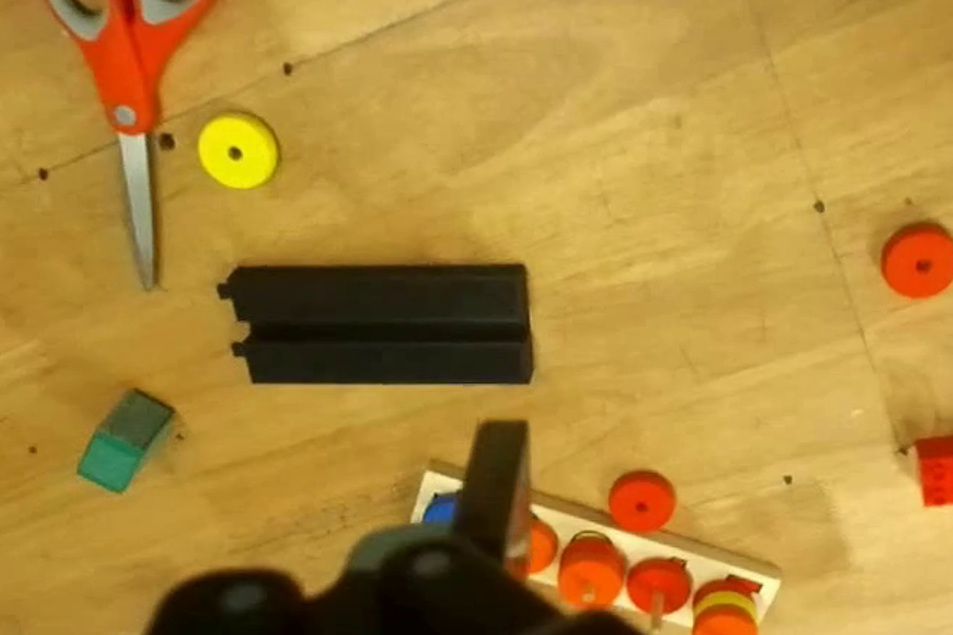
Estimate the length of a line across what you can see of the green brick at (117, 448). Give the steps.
Real span ≈ 5.3 cm
Edges: (95, 482), (152, 398)
Span in the image = √((152 - 95)² + (482 - 398)²) = 102 px
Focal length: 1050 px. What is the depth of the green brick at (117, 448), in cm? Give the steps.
Distance = focal length · real span / span in the image = 1050 · 5.3 / 102 = 54.6 cm
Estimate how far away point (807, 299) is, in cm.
54.1
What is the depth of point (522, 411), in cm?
58.6
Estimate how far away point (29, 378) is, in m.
0.60
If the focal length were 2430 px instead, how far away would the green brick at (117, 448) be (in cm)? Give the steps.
Distance = focal length · real span / span in the image = 2430 · 5.3 / 102 = 126.3 cm
